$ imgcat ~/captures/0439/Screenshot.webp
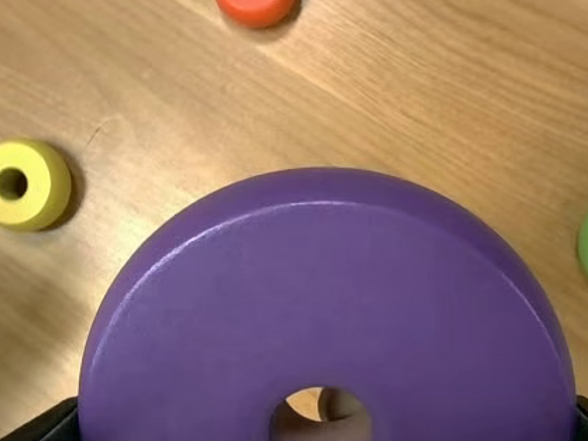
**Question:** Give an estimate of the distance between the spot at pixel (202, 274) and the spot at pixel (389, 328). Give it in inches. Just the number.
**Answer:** 1

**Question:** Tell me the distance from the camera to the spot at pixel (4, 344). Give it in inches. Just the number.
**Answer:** 12

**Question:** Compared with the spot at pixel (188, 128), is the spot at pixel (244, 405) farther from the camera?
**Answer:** no

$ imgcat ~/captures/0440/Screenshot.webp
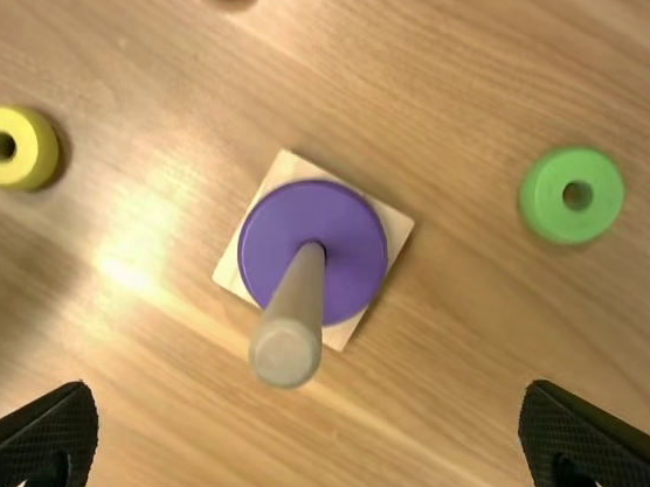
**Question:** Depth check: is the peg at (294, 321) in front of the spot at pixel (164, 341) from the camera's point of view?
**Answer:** yes

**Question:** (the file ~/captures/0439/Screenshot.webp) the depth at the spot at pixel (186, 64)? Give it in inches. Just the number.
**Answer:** 12

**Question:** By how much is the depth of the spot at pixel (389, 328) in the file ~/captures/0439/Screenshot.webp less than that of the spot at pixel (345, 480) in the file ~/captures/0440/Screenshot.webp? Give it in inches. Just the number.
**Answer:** 8

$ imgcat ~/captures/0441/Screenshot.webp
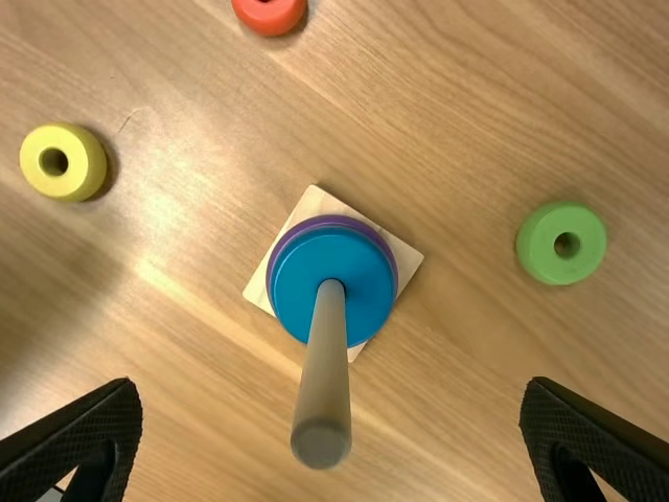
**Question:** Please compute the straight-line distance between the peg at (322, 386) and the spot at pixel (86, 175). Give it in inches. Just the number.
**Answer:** 9

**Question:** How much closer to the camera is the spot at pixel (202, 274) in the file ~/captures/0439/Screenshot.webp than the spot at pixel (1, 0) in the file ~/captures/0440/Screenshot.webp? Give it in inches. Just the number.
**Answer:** 7

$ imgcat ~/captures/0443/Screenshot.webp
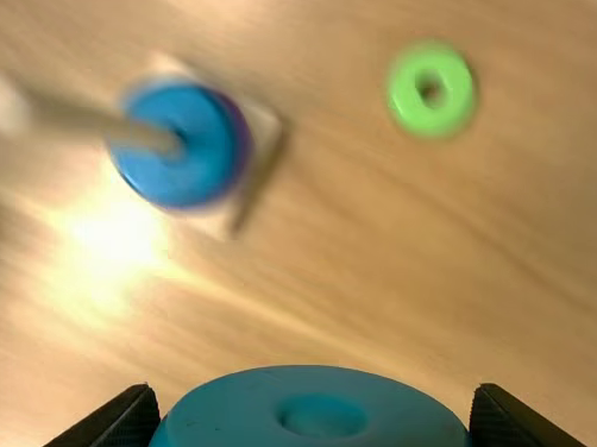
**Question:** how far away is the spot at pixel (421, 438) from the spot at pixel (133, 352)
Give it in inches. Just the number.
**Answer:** 11

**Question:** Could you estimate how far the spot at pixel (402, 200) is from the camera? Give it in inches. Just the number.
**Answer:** 12

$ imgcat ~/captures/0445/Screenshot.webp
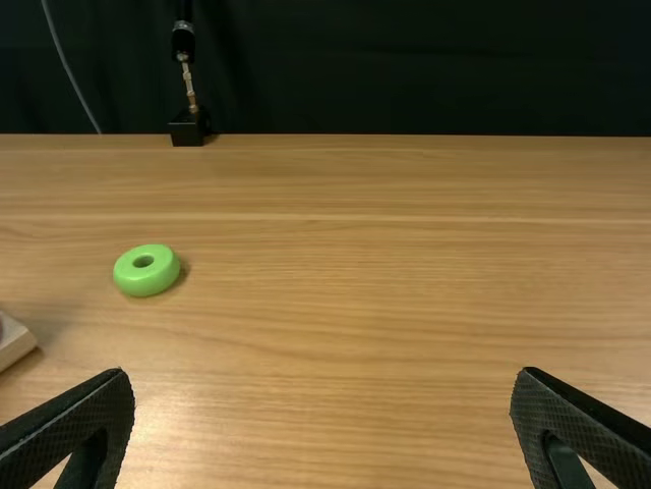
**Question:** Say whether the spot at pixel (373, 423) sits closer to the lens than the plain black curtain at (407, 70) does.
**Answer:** yes

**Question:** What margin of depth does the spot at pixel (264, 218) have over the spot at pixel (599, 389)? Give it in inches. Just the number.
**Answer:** 7

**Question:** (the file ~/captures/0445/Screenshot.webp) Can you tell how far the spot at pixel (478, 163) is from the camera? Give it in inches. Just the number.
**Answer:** 20

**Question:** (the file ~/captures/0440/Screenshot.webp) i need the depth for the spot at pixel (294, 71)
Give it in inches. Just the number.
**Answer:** 10

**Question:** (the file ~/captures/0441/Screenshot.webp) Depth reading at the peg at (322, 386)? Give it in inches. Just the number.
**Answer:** 4

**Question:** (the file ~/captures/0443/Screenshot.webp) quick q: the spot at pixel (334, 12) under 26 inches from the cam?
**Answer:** yes

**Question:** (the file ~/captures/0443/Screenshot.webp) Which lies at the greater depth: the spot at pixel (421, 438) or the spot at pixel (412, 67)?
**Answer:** spot at pixel (412, 67)

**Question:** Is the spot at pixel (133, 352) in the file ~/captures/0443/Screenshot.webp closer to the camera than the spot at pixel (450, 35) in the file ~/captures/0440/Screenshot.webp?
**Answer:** no

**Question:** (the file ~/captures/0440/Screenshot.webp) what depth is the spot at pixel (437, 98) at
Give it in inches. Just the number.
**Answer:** 10

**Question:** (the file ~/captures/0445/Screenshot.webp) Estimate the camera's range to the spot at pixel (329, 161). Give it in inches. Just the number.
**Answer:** 21

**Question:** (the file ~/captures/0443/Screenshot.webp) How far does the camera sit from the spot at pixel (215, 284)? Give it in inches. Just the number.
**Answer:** 12

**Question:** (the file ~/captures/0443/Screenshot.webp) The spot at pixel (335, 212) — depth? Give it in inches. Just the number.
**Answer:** 12

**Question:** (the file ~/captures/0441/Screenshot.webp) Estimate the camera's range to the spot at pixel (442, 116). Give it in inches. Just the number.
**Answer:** 10

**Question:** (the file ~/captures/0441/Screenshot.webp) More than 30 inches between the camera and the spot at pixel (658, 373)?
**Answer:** no

